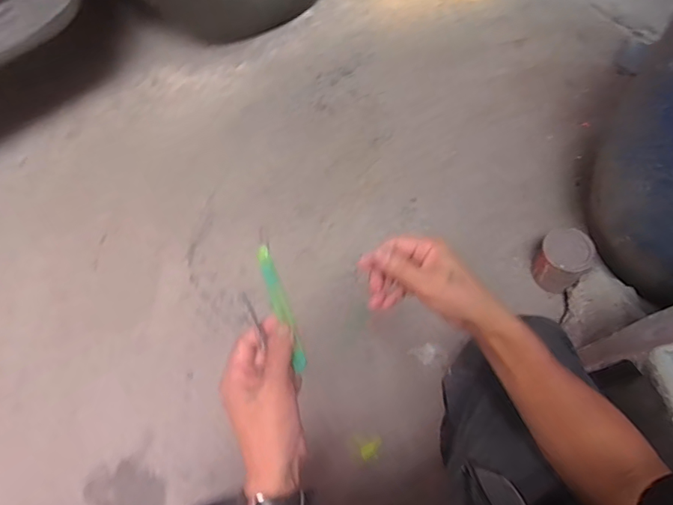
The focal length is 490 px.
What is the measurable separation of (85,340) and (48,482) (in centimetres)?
27.8

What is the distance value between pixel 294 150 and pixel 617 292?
809 mm

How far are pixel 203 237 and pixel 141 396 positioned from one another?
0.379 meters

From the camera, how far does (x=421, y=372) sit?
96.0 cm

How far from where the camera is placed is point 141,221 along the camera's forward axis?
4.031 ft

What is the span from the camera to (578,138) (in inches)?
46.74

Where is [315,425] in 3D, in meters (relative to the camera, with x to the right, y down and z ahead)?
(-0.038, 0.329, 0.926)

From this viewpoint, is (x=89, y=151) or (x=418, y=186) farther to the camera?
(x=89, y=151)

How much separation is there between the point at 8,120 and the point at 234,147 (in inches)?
27.10

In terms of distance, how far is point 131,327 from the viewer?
3.590 feet

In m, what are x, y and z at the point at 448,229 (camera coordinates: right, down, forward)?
(0.263, -0.053, 1.120)

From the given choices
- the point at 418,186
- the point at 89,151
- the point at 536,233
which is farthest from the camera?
the point at 89,151

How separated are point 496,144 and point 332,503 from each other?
0.898m

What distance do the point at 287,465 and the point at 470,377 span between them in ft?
0.942

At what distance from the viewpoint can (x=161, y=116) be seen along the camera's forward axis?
1.354 metres

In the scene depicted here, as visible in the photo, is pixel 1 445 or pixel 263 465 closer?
pixel 263 465

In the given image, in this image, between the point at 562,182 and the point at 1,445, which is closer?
the point at 1,445

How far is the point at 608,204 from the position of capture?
85.5 cm

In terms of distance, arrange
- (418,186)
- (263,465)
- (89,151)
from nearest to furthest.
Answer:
(263,465) → (418,186) → (89,151)

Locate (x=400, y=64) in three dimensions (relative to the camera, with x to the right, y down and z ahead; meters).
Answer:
(0.180, -0.527, 1.352)

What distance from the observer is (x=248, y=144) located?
4.218 feet

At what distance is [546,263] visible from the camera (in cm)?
96.4

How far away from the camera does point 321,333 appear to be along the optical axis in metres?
1.012
